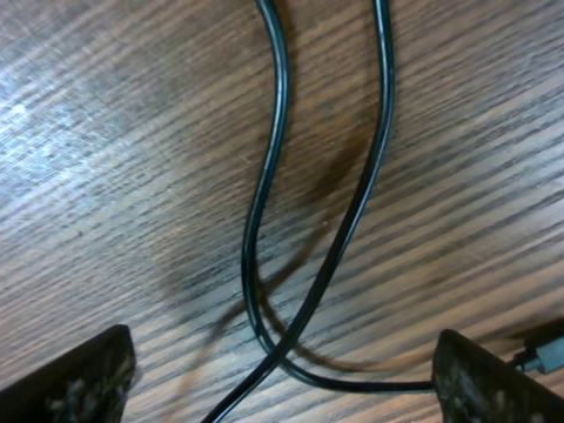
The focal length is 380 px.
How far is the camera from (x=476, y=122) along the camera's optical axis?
0.091 m

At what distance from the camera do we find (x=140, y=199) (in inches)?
3.88

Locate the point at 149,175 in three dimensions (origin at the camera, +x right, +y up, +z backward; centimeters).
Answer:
(-3.3, 0.9, -9.6)

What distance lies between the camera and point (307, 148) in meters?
0.093

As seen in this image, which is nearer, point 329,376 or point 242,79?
point 242,79

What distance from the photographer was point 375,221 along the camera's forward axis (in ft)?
0.330

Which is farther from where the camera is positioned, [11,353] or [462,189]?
[11,353]

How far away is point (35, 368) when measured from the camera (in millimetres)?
120

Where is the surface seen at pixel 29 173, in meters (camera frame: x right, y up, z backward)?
(-0.063, 0.010, -0.096)

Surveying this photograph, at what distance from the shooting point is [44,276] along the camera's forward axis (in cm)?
10.7

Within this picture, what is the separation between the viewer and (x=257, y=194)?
0.095 m

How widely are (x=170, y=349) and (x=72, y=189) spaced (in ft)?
0.182

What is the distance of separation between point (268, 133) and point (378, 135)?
26 mm

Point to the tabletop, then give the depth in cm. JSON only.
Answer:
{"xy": [53, 153], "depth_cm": 9.4}

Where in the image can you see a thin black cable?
[260, 200]

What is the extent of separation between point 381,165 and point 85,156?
0.073 metres

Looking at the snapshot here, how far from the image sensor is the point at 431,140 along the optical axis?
9.2cm

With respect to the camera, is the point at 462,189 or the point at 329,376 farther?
the point at 329,376
